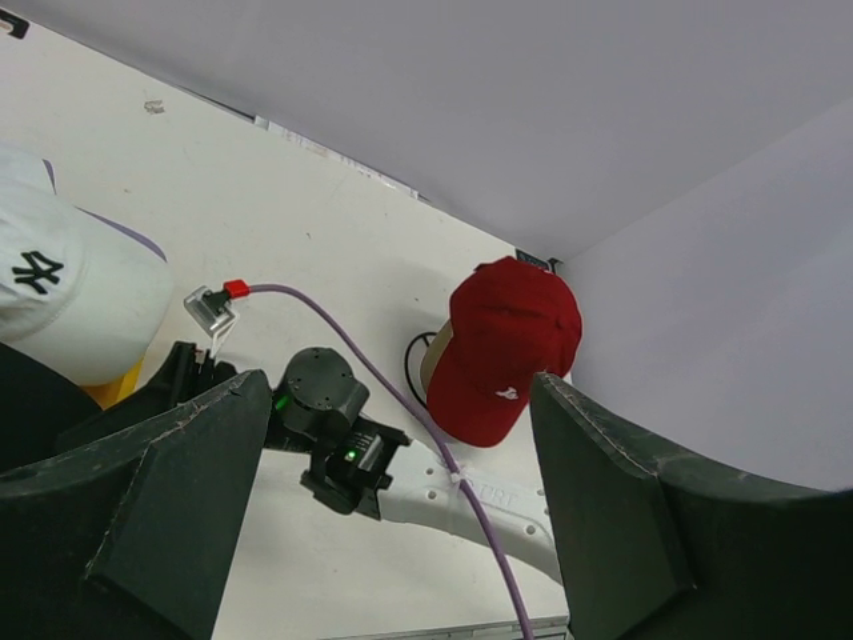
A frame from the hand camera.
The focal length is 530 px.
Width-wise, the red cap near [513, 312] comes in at 15.8 centimeters.
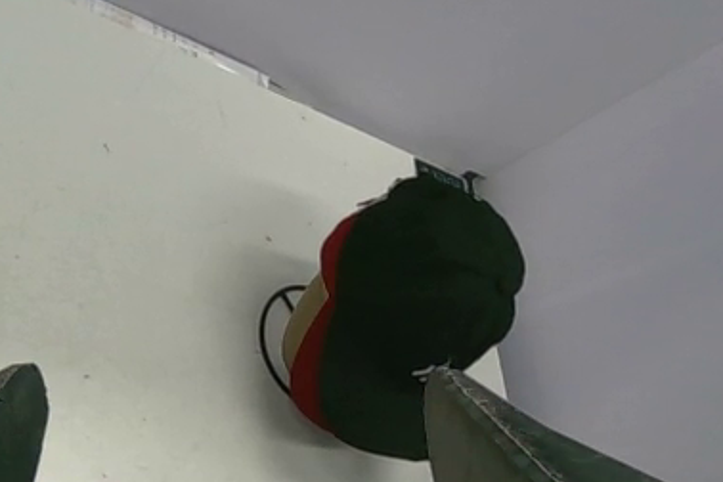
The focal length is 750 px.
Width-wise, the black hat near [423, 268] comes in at 16.0 centimeters.
